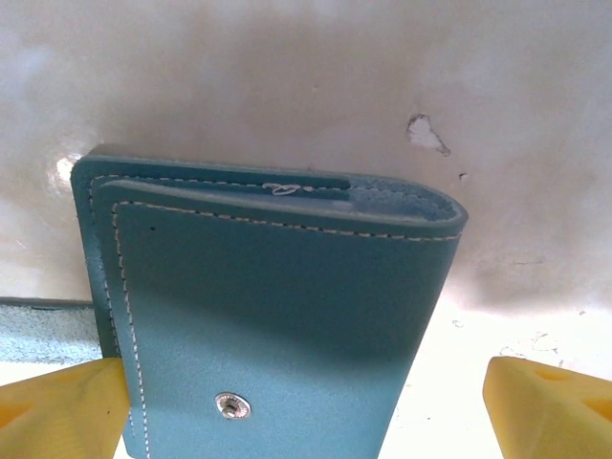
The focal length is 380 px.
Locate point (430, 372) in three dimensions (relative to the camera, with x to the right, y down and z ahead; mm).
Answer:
(40, 44, 119)

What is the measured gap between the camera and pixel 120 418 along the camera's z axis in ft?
0.293

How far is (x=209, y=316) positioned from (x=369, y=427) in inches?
2.01

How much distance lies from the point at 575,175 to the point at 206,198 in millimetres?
84

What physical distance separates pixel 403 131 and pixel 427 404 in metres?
0.095

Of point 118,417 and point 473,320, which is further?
point 473,320

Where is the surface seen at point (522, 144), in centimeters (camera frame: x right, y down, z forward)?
(4.8, -2.0, 8.3)

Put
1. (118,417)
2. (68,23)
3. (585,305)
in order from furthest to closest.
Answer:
1. (585,305)
2. (118,417)
3. (68,23)

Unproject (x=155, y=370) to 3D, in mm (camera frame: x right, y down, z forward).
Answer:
(-35, 32, 86)

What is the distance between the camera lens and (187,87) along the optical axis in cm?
7.3

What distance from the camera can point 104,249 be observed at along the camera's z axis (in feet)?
0.234

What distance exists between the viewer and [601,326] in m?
0.114

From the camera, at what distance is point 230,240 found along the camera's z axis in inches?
2.68

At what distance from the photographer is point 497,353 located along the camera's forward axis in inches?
4.60

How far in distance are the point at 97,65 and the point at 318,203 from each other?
49 mm

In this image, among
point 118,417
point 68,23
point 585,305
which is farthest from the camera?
point 585,305

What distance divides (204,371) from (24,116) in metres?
0.064

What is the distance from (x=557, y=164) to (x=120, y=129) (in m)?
0.097

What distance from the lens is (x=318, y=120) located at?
0.254ft

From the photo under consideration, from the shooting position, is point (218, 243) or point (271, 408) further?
point (271, 408)

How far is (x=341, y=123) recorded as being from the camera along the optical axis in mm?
78

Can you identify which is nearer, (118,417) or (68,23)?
(68,23)

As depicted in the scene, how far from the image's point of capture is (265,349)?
0.080 metres
